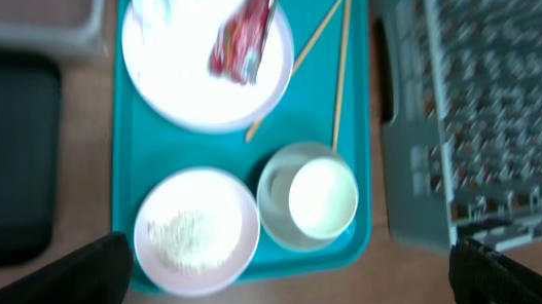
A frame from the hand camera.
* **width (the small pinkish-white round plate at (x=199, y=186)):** 121 mm
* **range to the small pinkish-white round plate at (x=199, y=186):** 356 mm
